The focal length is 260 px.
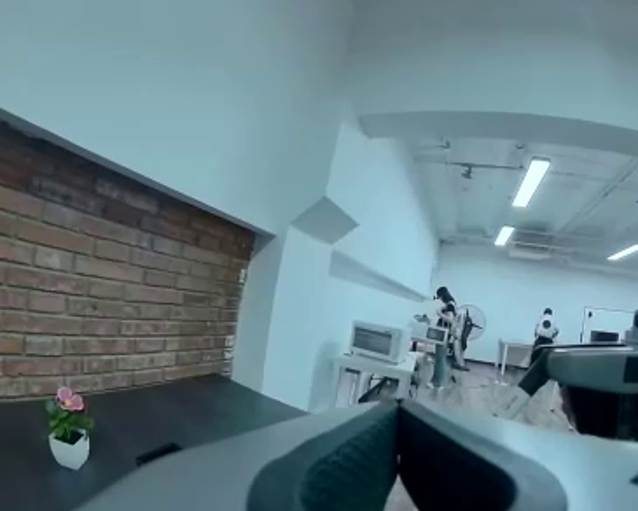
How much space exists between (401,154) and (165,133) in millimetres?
2460

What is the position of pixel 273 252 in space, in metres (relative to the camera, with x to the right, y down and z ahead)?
(-0.208, -0.012, 1.238)

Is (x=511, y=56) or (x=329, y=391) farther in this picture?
(x=329, y=391)

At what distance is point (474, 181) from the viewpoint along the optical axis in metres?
3.121

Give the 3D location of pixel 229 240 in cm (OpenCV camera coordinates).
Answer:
(-39.2, -6.6, 118.6)

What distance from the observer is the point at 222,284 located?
117.3cm

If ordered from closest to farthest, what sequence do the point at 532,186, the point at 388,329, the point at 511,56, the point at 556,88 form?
1. the point at 556,88
2. the point at 511,56
3. the point at 388,329
4. the point at 532,186

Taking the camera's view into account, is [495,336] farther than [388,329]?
Yes

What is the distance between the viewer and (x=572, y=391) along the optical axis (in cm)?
13.4

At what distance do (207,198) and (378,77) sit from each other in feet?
3.655

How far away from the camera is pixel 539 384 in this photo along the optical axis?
0.147 m

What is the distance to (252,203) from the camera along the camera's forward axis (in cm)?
109.9

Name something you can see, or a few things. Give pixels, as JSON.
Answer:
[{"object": "long brick wall", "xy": [7, 275]}]

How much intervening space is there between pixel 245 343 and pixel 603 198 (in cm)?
465.3

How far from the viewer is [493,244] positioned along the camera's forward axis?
4306mm

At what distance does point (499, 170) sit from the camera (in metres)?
2.733

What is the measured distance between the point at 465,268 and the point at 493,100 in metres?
4.286

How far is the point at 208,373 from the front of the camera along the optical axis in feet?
3.648
